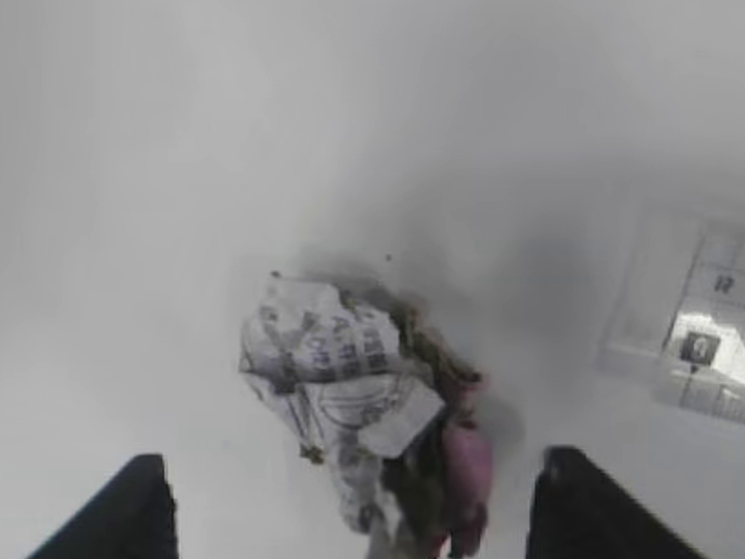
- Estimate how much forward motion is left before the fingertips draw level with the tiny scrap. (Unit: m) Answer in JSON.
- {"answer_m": 0.031}
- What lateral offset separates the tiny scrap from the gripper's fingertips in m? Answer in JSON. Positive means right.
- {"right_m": 0.004}
